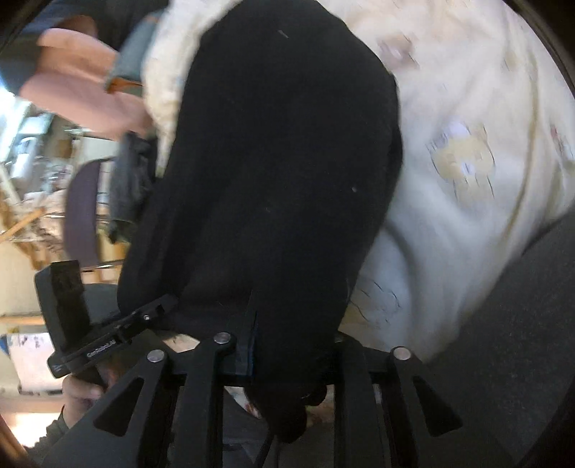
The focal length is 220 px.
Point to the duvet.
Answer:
(467, 162)

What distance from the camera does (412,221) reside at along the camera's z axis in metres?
0.143

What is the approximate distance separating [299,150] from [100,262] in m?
0.812

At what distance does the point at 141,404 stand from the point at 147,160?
540mm

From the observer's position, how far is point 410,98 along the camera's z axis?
0.462 ft

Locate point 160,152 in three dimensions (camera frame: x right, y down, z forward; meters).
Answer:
(-0.278, -0.204, 0.435)

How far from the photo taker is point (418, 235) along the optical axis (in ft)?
0.460

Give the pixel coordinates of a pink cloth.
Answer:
(72, 79)

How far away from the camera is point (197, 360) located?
6.5cm

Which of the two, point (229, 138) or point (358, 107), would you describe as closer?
point (358, 107)

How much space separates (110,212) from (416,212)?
61.2 cm

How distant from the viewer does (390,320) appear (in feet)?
0.504

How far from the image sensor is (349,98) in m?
0.104

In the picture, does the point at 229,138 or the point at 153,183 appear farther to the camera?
the point at 153,183

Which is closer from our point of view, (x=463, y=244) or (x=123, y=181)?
(x=463, y=244)

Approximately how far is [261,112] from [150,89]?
539 millimetres

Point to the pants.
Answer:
(280, 162)

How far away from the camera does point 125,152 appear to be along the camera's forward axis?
16.86 inches

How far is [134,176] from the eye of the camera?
0.413 meters

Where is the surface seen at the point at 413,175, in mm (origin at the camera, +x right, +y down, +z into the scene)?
(104, -49, 144)
